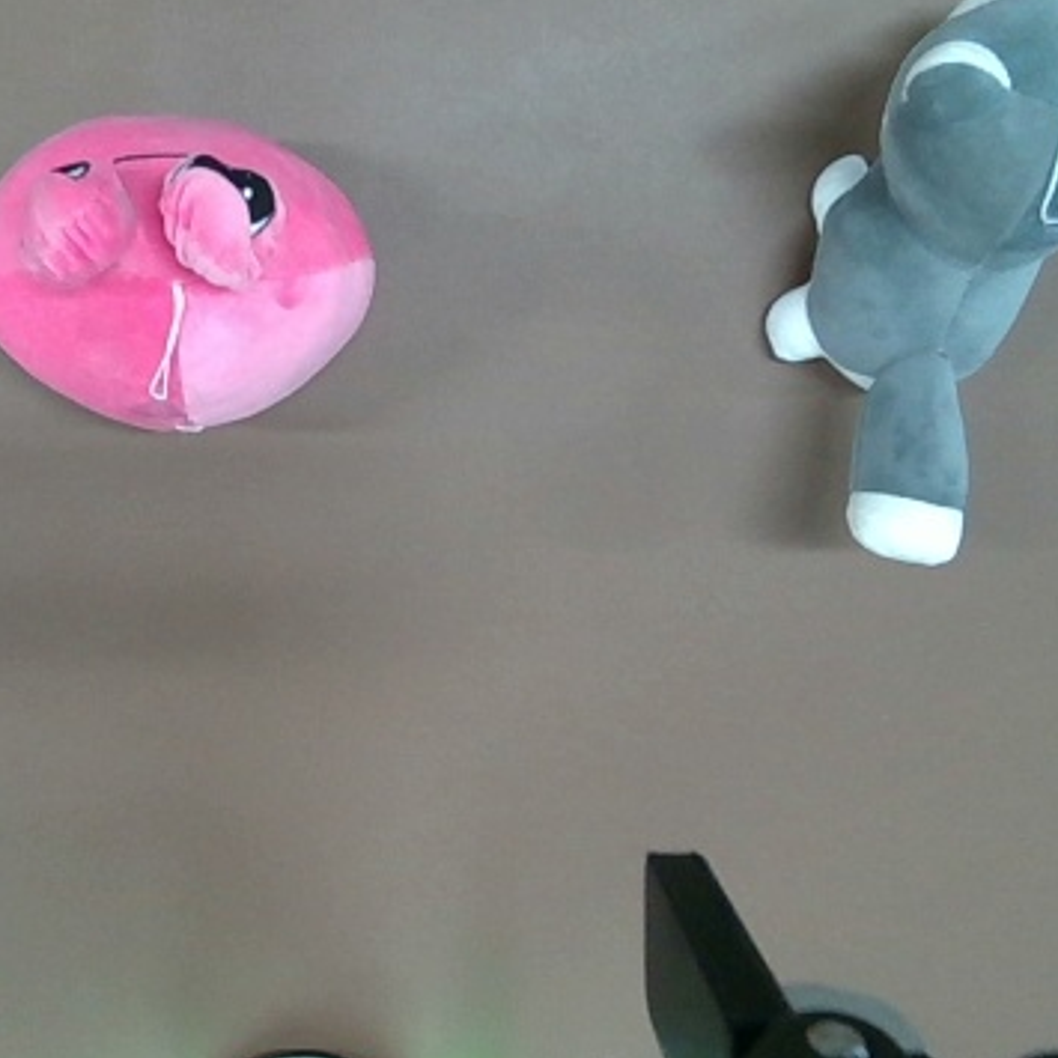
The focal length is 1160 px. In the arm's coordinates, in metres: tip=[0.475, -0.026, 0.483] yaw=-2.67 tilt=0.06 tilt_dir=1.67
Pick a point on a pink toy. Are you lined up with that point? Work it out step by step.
Pink toy: pixel (174, 272)
Spot straight below the gripper: (374, 412)
Gap right in the picture ≈ -0.079 m
Gap up in the picture ≈ 0.082 m
Picture right, in the arm's axes = (cos(yaw), sin(yaw)) = (cos(-2.67), sin(-2.67)) = (-0.891, -0.454)
Picture up, in the arm's axes = (-sin(yaw), cos(yaw)) = (0.454, -0.891)
Move = gap right × picture right + gap up × picture up = -0.079 × (-0.891, -0.454) + 0.082 × (0.454, -0.891) = (0.108, -0.037) m
Goal = tip + move = (0.475, -0.026) + (0.108, -0.037) = (0.583, -0.063) m
Distance to move = √(0.108² + (-0.037)²) = 0.114 m
Lined up (within 0.02 m)? 0.114 ≥ 0.02, so no
